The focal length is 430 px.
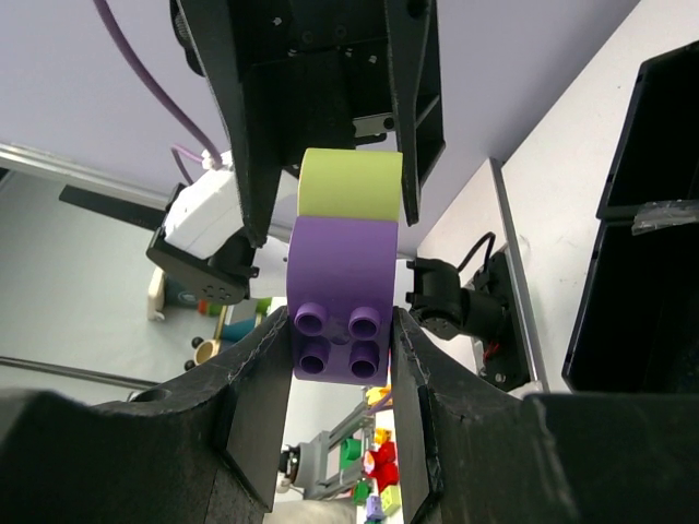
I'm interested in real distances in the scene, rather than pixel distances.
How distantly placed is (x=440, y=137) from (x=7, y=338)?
287.5cm

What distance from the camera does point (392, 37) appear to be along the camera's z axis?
157mm

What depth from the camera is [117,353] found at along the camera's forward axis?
7.952ft

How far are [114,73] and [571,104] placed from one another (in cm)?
65.4

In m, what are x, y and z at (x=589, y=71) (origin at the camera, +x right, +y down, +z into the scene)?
(0.300, -0.244, 0.552)

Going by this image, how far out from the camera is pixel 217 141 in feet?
2.356

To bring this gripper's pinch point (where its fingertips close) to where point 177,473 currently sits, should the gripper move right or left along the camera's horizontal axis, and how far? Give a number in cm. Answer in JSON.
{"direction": "left", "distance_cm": 2.0}

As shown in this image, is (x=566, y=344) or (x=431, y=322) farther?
(x=431, y=322)

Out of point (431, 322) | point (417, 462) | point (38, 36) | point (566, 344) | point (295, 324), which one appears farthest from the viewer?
point (38, 36)

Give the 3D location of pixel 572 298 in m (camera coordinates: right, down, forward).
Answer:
(0.239, 0.044, 0.477)

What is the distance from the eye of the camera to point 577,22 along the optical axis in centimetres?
55.5

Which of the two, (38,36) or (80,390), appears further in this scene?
(80,390)

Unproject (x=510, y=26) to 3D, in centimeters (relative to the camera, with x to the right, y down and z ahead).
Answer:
(20.2, -31.0, 56.6)

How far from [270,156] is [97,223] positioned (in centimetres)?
295.6

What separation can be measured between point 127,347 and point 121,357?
0.197 ft

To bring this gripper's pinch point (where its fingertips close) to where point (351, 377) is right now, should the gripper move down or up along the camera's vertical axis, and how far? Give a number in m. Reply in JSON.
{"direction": "down", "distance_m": 0.021}

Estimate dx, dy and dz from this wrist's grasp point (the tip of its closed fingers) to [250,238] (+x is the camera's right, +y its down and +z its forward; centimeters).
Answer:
(-3.7, -2.7, 1.8)

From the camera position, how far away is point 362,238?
5.19 inches

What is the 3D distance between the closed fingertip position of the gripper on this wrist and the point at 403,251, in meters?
0.819

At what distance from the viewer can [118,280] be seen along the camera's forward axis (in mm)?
2579

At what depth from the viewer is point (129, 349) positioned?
2.450 m

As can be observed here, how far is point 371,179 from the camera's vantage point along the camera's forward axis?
0.450 feet

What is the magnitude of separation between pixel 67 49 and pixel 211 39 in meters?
0.608

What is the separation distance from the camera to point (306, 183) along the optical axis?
13.7cm

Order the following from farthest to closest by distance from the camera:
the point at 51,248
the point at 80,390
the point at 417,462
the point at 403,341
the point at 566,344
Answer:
the point at 51,248
the point at 80,390
the point at 566,344
the point at 403,341
the point at 417,462

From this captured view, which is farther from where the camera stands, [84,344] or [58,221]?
[58,221]
